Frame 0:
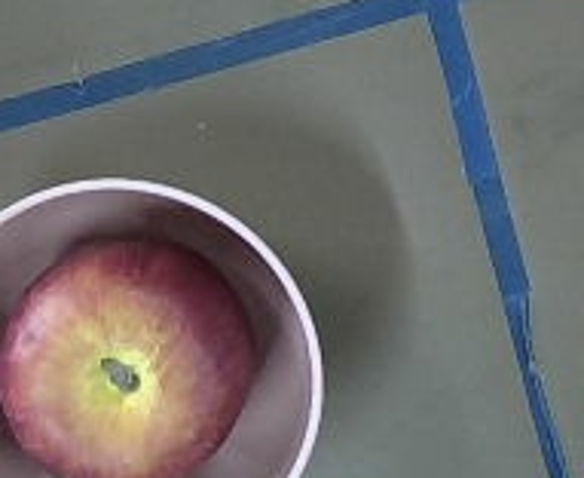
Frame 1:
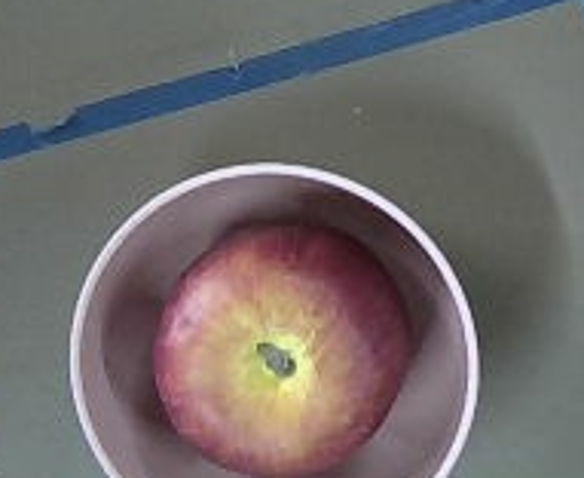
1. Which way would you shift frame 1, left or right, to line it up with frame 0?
Left
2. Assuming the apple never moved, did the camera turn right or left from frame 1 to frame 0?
Right
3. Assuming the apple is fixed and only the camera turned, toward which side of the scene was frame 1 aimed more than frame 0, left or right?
Left
